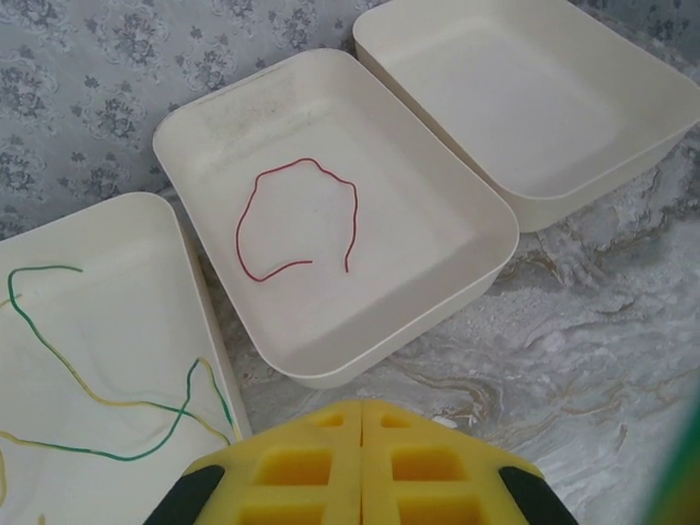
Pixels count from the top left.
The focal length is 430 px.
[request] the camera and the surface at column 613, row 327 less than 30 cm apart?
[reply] No
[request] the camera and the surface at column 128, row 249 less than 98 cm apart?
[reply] Yes
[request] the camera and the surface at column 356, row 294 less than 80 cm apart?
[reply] Yes
